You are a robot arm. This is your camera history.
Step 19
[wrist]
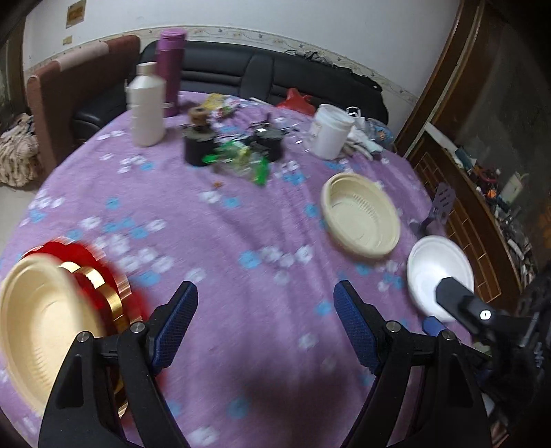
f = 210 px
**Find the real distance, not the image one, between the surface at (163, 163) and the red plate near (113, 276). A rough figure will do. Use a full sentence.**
The distance of the surface at (163, 163) from the red plate near (113, 276) is about 23 centimetres.

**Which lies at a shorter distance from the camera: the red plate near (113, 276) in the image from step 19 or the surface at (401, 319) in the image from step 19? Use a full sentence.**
Checking the red plate near (113, 276) in the image from step 19 against the surface at (401, 319) in the image from step 19, the one with less depth is the red plate near (113, 276) in the image from step 19.

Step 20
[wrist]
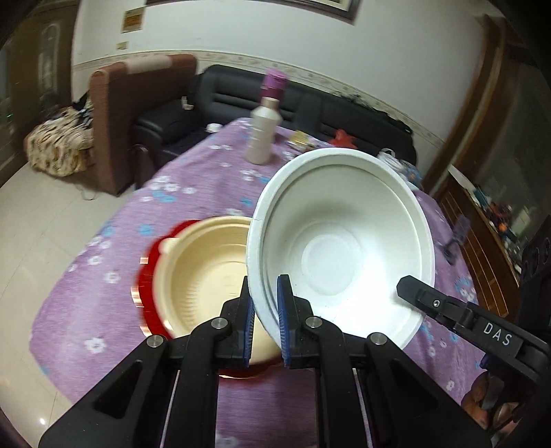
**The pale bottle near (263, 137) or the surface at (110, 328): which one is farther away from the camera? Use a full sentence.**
Depth comparison of the pale bottle near (263, 137) and the surface at (110, 328): the farther is the pale bottle near (263, 137).

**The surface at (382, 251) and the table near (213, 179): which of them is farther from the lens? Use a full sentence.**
In this photo, of the surface at (382, 251) and the table near (213, 179), the more distant one is the table near (213, 179).

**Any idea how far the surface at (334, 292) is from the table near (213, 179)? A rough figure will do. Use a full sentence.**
In the real scene, the surface at (334, 292) and the table near (213, 179) are separated by 32 centimetres, point to point.

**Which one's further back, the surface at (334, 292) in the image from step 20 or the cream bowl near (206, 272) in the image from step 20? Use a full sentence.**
Of the surface at (334, 292) in the image from step 20 and the cream bowl near (206, 272) in the image from step 20, the one farther from the camera is the cream bowl near (206, 272) in the image from step 20.

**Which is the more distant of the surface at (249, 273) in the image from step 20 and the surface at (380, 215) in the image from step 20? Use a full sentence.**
Of the surface at (249, 273) in the image from step 20 and the surface at (380, 215) in the image from step 20, the one sitting further away is the surface at (380, 215) in the image from step 20.

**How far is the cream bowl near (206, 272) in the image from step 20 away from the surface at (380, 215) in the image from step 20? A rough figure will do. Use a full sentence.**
Measured point to point, the cream bowl near (206, 272) in the image from step 20 and the surface at (380, 215) in the image from step 20 are 18 centimetres apart.

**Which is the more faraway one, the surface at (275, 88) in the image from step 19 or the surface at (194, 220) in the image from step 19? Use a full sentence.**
Looking at the surface at (275, 88) in the image from step 19 and the surface at (194, 220) in the image from step 19, the one further back is the surface at (275, 88) in the image from step 19.

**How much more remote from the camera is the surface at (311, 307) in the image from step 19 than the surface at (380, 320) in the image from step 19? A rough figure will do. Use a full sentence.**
Seen from the camera, the surface at (311, 307) in the image from step 19 lies further off than the surface at (380, 320) in the image from step 19 by about 16 centimetres.

